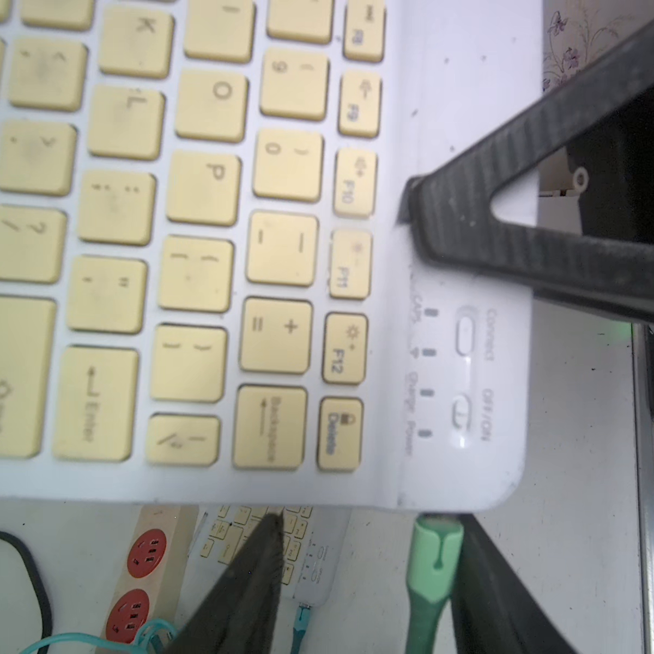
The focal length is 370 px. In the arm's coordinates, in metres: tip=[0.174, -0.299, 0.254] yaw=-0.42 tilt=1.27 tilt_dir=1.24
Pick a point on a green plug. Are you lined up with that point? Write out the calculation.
Green plug: at (436, 547)
Spot straight below the gripper: (369, 529)
Error right in the image ≈ 0.018 m
Error up in the image ≈ -0.009 m
Image right, in the arm's axes = (cos(yaw), sin(yaw)) = (cos(-0.42), sin(-0.42)) = (0.913, -0.408)
Image up, in the arm's axes = (-sin(yaw), cos(yaw)) = (0.408, 0.913)
Move = error right × image right + error up × image up = 0.018 × (0.913, -0.408) + (-0.009) × (0.408, 0.913) = (0.013, -0.016) m
Goal = tip + move = (0.174, -0.299) + (0.013, -0.016) = (0.187, -0.315) m
Distance to move = √(0.013² + (-0.016)²) = 0.021 m
Lined up (within 0.02 m)? 0.021 ≥ 0.02, so no
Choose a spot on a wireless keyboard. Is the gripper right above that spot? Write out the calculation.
Wireless keyboard: at (122, 238)
Spot straight below the gripper: (369, 529)
Error right in the image ≈ -0.030 m
Error up in the image ≈ 0.030 m
Image right, in the arm's axes = (cos(yaw), sin(yaw)) = (cos(-0.42), sin(-0.42)) = (0.913, -0.408)
Image up, in the arm's axes = (-sin(yaw), cos(yaw)) = (0.408, 0.913)
Move = error right × image right + error up × image up = -0.030 × (0.913, -0.408) + 0.030 × (0.408, 0.913) = (-0.015, 0.040) m
Goal = tip + move = (0.174, -0.299) + (-0.015, 0.040) = (0.159, -0.259) m
Distance to move = √((-0.015)² + 0.040²) = 0.043 m
Lined up (within 0.02 m)? 0.043 ≥ 0.02, so no
